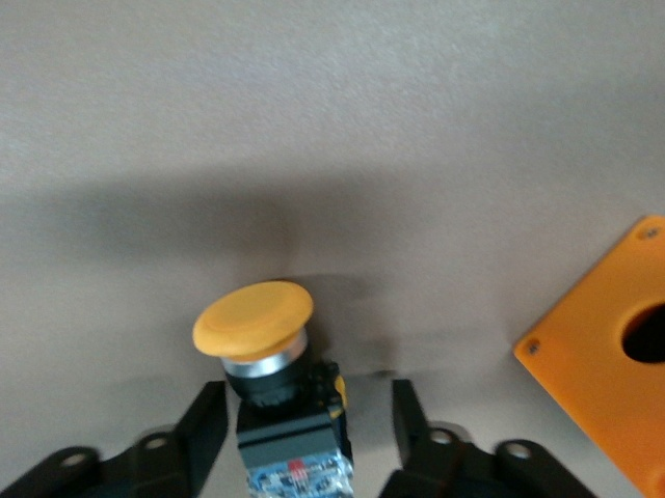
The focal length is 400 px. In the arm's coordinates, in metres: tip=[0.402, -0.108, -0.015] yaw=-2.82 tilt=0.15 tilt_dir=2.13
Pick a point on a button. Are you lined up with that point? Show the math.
Button: at (272, 384)
Where the gripper would land: (308, 396)
Gap right in the image ≈ -0.009 m
Gap up in the image ≈ 0.028 m
Image right, in the arm's axes = (cos(yaw), sin(yaw)) = (cos(-2.82), sin(-2.82)) = (-0.949, -0.316)
Image up, in the arm's axes = (-sin(yaw), cos(yaw)) = (0.316, -0.949)
Move = gap right × image right + gap up × image up = -0.009 × (-0.949, -0.316) + 0.028 × (0.316, -0.949) = (0.017, -0.024) m
Goal = tip + move = (0.402, -0.108) + (0.017, -0.024) = (0.419, -0.132) m
Distance to move = √(0.017² + (-0.024)²) = 0.029 m
Lined up (within 0.02 m)? 0.029 ≥ 0.02, so no
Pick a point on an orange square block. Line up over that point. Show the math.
Orange square block: at (614, 363)
Where the gripper would land: (308, 396)
Gap right in the image ≈ 0.088 m
Gap up in the image ≈ 0.039 m
Image right, in the arm's axes = (cos(yaw), sin(yaw)) = (cos(-2.82), sin(-2.82)) = (-0.949, -0.316)
Image up, in the arm's axes = (-sin(yaw), cos(yaw)) = (0.316, -0.949)
Move = gap right × image right + gap up × image up = 0.088 × (-0.949, -0.316) + 0.039 × (0.316, -0.949) = (-0.071, -0.065) m
Goal = tip + move = (0.402, -0.108) + (-0.071, -0.065) = (0.331, -0.173) m
Distance to move = √((-0.071)² + (-0.065)²) = 0.096 m
Lined up before moving (within 0.02 m)? 0.096 ≥ 0.02, so no
